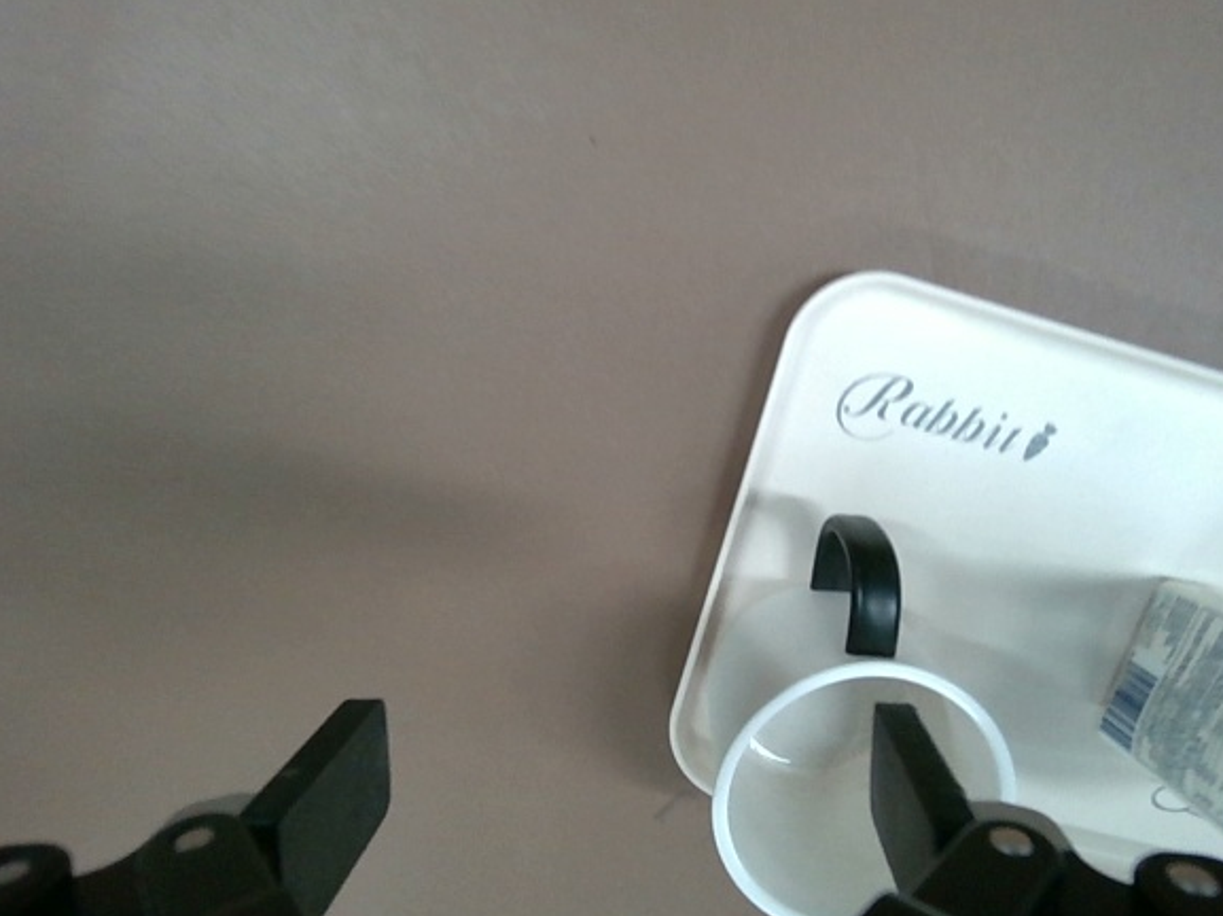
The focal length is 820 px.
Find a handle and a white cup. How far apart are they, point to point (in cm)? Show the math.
Handle: at (855, 556), depth ≈ 26.4 cm
White cup: at (798, 842), depth ≈ 29.6 cm
Offset in the image plane ≈ 10.9 cm
Depth offset = 29.6 − 26.4 = 3.2 cm
Distance = √(offset in the image plane² + depth offset²) = √(10.9² + 3.2²) = 11.4 cm
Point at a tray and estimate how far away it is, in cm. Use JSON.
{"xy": [1048, 469], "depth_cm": 32.7}
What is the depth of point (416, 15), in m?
0.290
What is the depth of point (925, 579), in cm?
33.2
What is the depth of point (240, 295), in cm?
30.5
